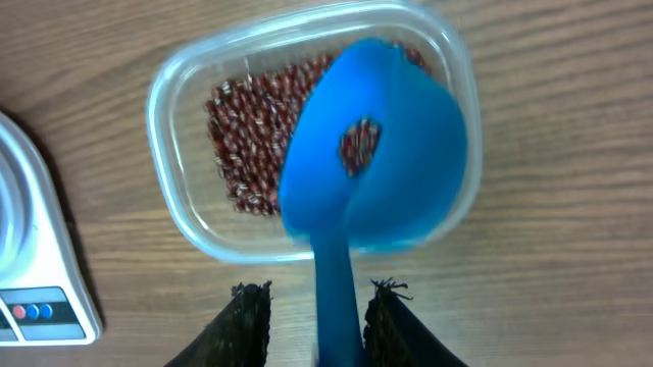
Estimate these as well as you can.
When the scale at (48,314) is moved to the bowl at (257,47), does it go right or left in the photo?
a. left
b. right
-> b
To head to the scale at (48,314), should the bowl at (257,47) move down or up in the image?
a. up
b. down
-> b
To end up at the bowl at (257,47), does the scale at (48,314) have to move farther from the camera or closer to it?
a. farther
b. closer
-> b
